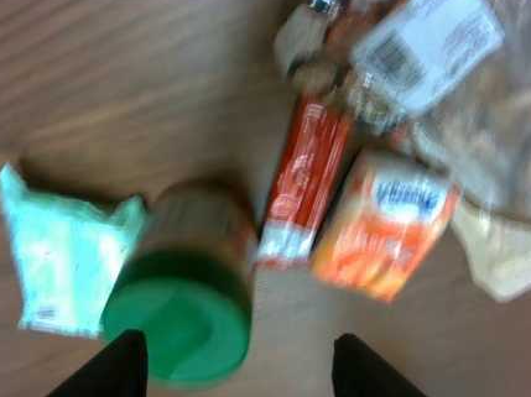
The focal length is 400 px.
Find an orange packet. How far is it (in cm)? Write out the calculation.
Position in the image: (384, 225)
Opposite edges: (333, 204), (428, 252)
Span in the image = sqrt((428 - 333)^2 + (252 - 204)^2) = 106 px
Physical span: about 5.5 cm
Distance from the camera = focal length * physical span / span in the image = 400 * 5.5 / 106 = 20.8 cm
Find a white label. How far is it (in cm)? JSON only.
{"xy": [427, 40], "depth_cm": 15.1}
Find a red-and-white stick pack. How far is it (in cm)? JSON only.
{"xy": [303, 183], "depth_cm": 21.3}
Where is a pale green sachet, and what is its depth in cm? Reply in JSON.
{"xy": [63, 249], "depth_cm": 22.7}
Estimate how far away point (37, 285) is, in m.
0.244
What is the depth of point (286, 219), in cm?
22.5
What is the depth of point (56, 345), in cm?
31.1
